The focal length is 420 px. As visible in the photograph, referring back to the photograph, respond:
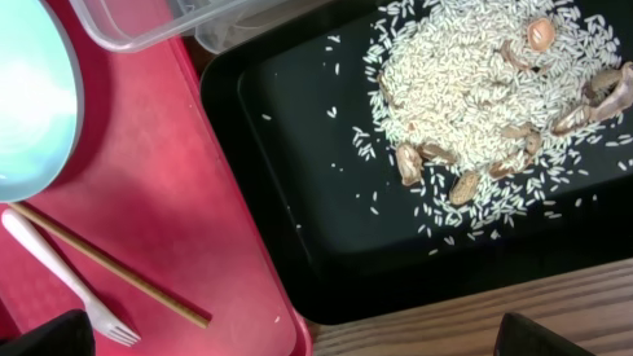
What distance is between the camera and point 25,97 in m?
0.30

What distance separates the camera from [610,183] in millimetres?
259

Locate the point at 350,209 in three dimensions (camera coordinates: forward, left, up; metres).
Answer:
(0.291, -0.023, -0.021)

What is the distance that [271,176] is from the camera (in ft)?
0.96

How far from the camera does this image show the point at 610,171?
25.7 centimetres

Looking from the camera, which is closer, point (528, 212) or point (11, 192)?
point (528, 212)

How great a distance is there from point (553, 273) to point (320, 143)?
16.0 cm

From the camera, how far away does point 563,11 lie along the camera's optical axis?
236 mm

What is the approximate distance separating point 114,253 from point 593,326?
1.168 feet

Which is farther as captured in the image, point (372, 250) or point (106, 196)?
point (106, 196)

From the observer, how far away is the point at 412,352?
316mm

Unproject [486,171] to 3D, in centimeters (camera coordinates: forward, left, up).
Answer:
(26.7, -10.5, 0.4)

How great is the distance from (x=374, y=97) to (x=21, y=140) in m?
0.27

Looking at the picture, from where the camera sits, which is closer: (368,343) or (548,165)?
(548,165)

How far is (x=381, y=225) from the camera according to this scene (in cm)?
29.1

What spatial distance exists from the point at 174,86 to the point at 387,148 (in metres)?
0.15

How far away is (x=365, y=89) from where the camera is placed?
266 mm

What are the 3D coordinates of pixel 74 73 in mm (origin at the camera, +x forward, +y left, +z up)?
(276, 165, 72)

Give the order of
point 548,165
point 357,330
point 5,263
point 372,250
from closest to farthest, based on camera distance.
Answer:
point 548,165 < point 372,250 < point 357,330 < point 5,263

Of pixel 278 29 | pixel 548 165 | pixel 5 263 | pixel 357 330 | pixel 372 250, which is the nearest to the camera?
pixel 278 29

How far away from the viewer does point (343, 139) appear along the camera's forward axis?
27.7cm

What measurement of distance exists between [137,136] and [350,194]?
0.16 m

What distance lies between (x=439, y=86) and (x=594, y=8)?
8.8cm
